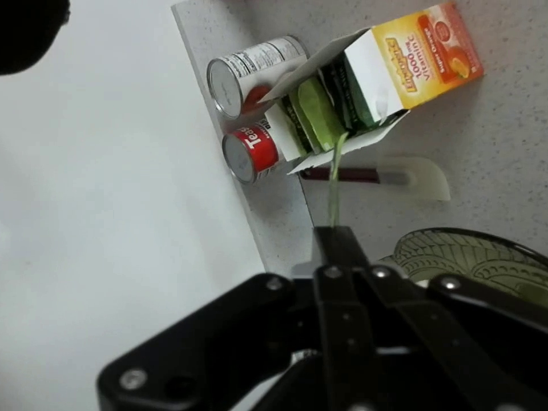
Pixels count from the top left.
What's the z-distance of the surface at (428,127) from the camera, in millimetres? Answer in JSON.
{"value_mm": 429}
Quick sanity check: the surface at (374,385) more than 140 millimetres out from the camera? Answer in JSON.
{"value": false}
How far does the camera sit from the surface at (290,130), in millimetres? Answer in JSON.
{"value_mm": 425}
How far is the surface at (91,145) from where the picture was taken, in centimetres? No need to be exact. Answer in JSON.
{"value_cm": 51}
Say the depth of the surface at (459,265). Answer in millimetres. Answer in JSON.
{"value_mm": 316}
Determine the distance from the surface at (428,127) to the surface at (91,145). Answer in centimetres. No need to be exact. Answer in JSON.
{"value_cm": 39}
